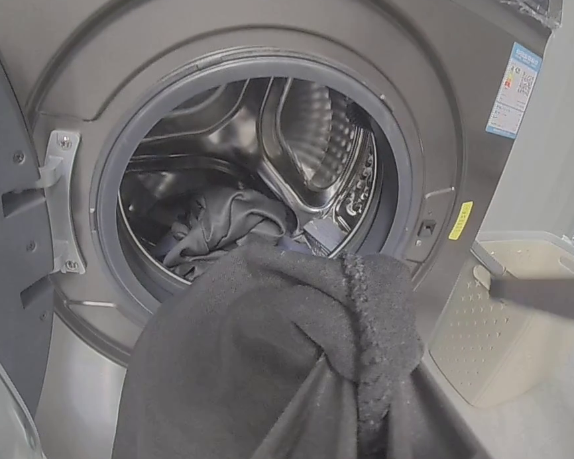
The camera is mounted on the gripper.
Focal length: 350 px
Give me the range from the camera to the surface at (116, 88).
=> It's 245 mm away.
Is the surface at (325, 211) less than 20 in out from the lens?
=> No.
